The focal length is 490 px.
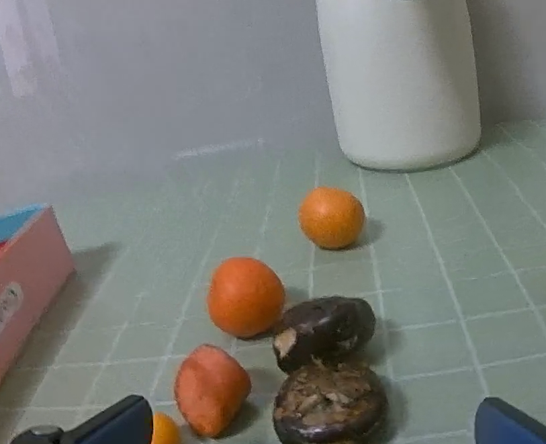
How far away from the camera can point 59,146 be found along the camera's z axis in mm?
564

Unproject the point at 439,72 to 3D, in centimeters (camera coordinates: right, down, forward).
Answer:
(12.4, -11.7, 35.6)

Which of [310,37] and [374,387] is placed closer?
[374,387]

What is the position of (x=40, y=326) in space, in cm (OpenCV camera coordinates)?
(-15.5, 6.4, 30.1)

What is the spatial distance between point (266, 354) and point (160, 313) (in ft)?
0.276

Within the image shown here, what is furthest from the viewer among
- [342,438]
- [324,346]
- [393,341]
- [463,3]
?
[463,3]

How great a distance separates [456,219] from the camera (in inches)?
11.92

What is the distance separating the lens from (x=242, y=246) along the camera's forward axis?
1.106 ft

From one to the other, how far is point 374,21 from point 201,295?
0.756 ft

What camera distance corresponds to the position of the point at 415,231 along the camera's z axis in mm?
301

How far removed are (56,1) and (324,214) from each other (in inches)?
16.75

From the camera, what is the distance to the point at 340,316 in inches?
7.40

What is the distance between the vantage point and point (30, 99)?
54.3 centimetres

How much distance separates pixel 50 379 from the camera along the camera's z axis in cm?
24.6

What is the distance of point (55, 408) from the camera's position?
22.3 centimetres

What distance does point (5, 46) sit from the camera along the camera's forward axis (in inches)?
20.44

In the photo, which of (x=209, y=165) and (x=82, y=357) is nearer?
(x=82, y=357)

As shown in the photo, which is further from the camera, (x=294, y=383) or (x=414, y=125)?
(x=414, y=125)

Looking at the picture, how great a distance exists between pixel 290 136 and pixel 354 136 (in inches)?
5.00

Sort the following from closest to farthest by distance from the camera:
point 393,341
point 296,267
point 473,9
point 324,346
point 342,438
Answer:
point 342,438
point 324,346
point 393,341
point 296,267
point 473,9

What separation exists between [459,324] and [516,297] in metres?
0.036

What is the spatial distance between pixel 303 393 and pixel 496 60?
42.8 cm

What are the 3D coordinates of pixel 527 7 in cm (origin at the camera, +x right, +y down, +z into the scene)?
(24.9, -22.7, 42.8)
